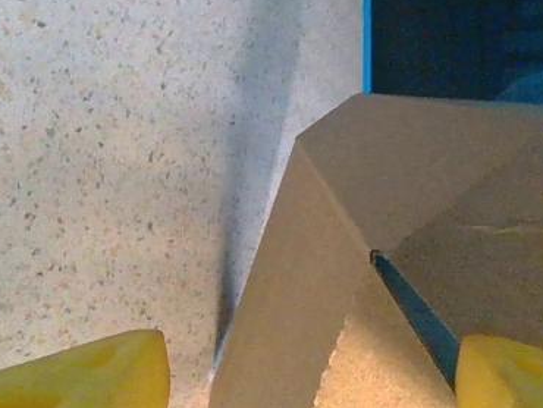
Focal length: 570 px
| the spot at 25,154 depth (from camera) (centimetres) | 20.3 |
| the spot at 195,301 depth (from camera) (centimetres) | 30.7 |
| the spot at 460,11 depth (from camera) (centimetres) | 67.2 |
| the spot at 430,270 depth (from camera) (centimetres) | 12.7 |
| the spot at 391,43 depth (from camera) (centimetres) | 70.5 |
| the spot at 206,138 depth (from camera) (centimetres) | 31.6 |
